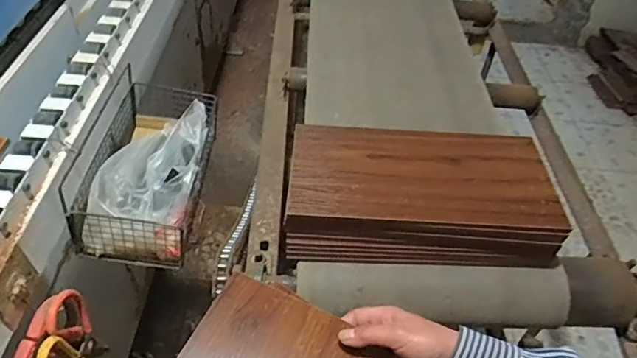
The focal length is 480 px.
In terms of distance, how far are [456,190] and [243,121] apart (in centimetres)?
147.8

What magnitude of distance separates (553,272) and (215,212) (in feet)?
3.893

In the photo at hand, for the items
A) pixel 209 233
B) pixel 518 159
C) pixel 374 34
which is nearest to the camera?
pixel 518 159

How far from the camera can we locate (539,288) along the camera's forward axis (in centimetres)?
73.4

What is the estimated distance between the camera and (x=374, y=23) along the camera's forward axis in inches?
44.19

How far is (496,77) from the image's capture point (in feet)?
3.768

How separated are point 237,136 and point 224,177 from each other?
27.0 cm

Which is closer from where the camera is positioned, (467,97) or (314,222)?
(314,222)

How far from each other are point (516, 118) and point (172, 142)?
2.717ft

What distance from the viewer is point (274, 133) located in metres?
1.013

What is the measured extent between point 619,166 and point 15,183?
253.1cm

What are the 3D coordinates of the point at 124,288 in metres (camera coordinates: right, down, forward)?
(-0.463, 0.261, 1.145)

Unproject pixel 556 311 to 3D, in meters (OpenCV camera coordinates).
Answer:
(0.363, 0.202, 0.734)

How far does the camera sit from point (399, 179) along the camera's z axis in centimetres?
71.5

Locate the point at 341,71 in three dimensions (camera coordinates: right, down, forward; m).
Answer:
(0.051, -0.239, 1.062)

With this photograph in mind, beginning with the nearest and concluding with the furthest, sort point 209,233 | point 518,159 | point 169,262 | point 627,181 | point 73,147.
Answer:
point 73,147 < point 169,262 < point 518,159 < point 209,233 < point 627,181

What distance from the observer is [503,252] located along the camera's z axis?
0.705 m

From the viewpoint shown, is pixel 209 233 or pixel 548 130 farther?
pixel 209 233

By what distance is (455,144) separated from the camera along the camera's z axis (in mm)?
783

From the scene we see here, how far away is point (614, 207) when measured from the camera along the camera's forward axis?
206.1cm

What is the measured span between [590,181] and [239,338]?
213.7 cm

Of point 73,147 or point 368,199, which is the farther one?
point 368,199

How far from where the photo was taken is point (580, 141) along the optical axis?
245.1cm
